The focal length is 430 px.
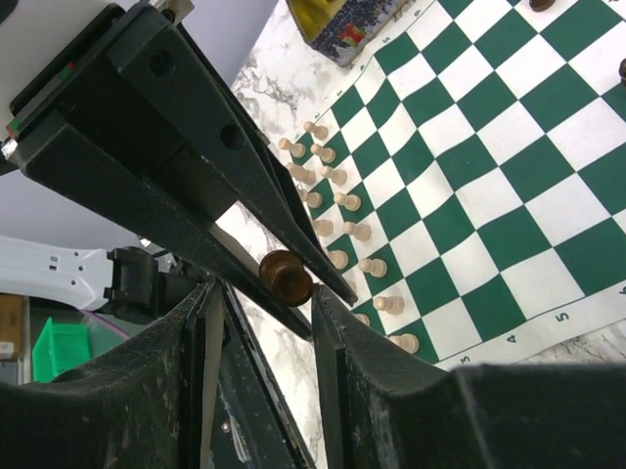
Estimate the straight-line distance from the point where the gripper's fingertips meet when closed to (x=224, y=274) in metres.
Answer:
0.019

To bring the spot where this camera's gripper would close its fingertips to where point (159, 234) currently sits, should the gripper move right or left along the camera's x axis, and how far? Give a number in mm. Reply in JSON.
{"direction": "left", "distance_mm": 38}

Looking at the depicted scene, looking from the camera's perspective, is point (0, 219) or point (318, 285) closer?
point (318, 285)

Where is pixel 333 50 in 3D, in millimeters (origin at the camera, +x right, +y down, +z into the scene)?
(21, -198, 458)

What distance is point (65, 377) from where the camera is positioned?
6.6cm

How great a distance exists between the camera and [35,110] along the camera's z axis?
12.2 centimetres

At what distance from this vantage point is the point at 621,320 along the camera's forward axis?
0.857ft

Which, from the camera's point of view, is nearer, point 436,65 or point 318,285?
point 318,285

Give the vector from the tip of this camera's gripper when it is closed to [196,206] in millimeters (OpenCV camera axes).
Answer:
(-32, -31, 26)

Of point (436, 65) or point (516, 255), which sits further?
point (436, 65)

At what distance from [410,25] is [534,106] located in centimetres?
16.4

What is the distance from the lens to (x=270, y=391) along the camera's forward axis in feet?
1.521

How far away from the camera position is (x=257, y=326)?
0.499 metres

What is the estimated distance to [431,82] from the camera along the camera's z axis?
0.391 m

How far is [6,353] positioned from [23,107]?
221.0 centimetres

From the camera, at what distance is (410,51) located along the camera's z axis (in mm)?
416

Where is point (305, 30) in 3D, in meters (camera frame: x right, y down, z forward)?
(-0.009, -0.225, 0.469)

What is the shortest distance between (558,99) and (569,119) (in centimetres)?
1.9

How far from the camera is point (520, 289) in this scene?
30.2cm

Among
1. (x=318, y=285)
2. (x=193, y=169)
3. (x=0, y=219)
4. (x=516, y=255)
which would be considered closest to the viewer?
(x=318, y=285)

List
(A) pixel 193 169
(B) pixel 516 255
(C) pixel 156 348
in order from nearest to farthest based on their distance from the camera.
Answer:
(C) pixel 156 348 < (A) pixel 193 169 < (B) pixel 516 255

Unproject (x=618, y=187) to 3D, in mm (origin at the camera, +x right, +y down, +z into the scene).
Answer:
(188, -29, 275)

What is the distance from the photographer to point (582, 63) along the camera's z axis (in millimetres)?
305

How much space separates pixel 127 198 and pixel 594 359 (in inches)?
10.97

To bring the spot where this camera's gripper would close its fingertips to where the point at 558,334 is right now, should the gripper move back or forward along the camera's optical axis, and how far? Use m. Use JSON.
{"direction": "forward", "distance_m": 0.131}

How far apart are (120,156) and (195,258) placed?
44 mm

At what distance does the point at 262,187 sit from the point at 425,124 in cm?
26.9
